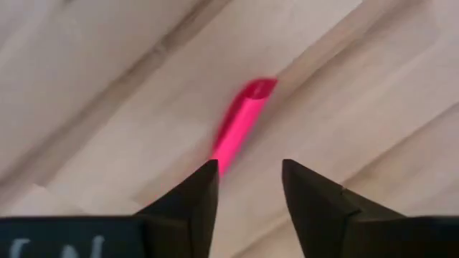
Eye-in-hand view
<question>Along the line the hand is pointing, how far ahead of the fingertips does the pink marker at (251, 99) lie? Tell me briefly.</question>
<answer>3.0 cm forward.</answer>
